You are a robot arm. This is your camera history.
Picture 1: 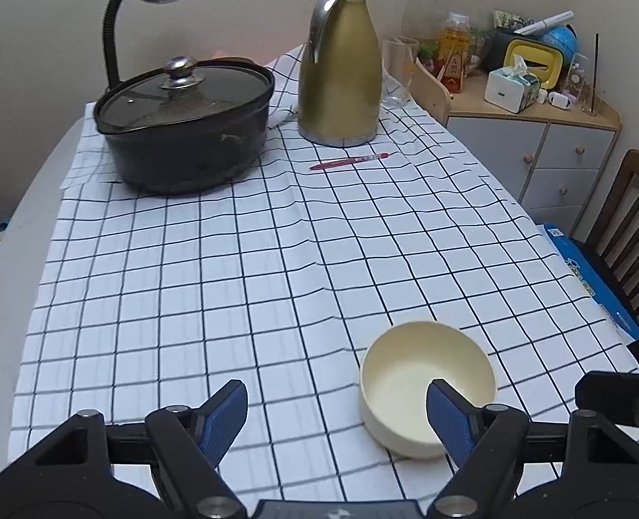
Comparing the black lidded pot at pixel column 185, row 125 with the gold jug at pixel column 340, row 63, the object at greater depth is the gold jug.
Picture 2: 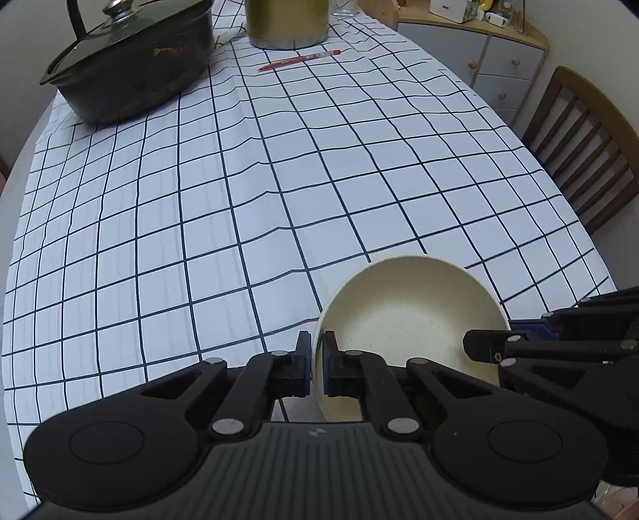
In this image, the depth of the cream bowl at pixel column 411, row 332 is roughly seventeen centimetres.
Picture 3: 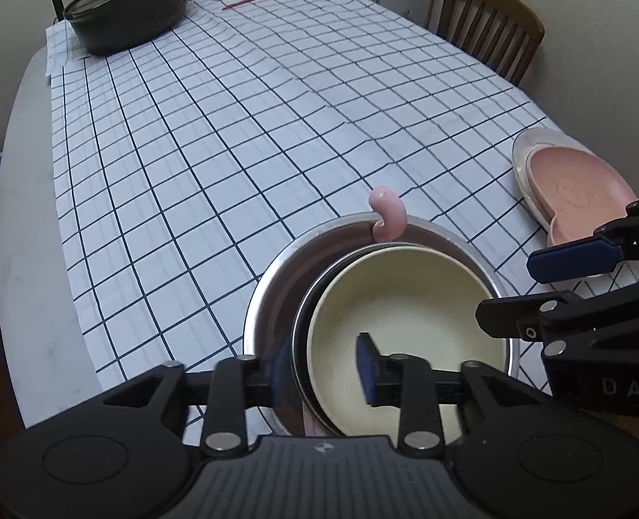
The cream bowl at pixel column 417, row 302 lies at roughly seventeen centimetres from the camera.
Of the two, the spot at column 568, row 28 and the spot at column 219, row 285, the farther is the spot at column 568, row 28.
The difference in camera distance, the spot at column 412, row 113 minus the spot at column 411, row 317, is twenty centimetres.
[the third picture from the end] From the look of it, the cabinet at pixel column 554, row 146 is eighty-four centimetres from the camera.
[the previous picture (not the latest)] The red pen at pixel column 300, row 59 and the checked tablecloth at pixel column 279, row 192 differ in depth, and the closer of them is the checked tablecloth.
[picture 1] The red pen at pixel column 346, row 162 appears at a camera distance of sixty centimetres.
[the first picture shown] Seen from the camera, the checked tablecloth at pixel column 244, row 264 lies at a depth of forty-four centimetres.
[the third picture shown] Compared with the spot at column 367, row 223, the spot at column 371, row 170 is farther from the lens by nine centimetres.
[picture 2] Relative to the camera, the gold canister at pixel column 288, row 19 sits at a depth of thirty-four centimetres.
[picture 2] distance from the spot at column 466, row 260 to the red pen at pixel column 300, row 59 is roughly thirty-five centimetres
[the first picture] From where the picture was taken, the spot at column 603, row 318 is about forty centimetres away.
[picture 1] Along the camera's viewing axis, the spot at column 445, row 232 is fifty centimetres out.
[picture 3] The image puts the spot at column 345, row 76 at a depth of forty centimetres.
